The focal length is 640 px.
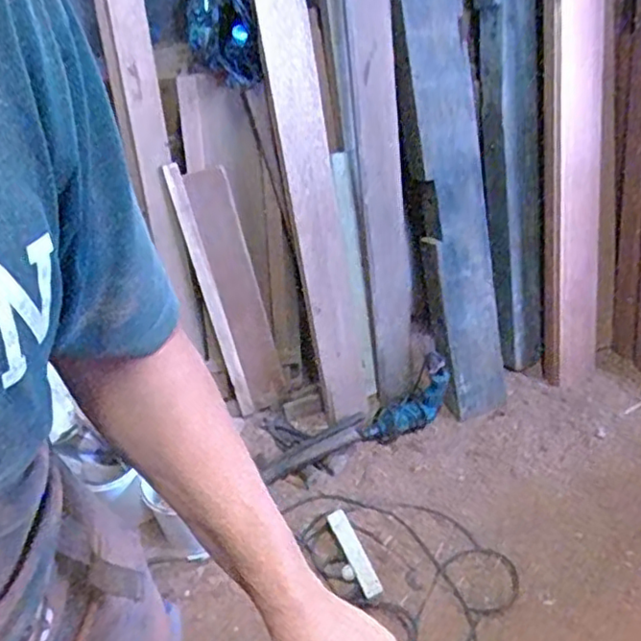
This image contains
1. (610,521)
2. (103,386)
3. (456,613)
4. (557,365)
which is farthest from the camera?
(557,365)

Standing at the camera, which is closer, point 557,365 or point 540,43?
point 540,43

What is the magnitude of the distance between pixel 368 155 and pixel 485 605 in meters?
1.001

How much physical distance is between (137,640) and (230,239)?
3.518ft

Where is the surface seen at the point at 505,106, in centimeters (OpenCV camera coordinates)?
(45.4, -52.5, 158.6)

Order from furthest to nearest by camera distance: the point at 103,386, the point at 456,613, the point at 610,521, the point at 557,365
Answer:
the point at 557,365 > the point at 610,521 > the point at 456,613 > the point at 103,386

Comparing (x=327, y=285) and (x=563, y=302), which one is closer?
(x=327, y=285)

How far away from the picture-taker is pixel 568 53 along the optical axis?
1.490 metres

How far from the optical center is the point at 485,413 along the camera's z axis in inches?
67.55

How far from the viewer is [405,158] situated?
1.498m

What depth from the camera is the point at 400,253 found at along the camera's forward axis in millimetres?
1612

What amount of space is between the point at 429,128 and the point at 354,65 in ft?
0.811

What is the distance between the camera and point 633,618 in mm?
1344

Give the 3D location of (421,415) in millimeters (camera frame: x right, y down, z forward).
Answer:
(258, 241, 1641)

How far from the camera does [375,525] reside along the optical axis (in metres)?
1.493

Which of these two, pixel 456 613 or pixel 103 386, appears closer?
pixel 103 386

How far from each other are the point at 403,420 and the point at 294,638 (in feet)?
4.139

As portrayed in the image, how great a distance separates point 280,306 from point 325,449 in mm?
384

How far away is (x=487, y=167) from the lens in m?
1.675

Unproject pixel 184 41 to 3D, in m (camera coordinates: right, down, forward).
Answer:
(-0.302, -0.621, 1.435)

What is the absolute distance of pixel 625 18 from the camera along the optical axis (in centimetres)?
145.1

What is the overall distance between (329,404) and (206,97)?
804 mm

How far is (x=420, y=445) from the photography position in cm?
168.9
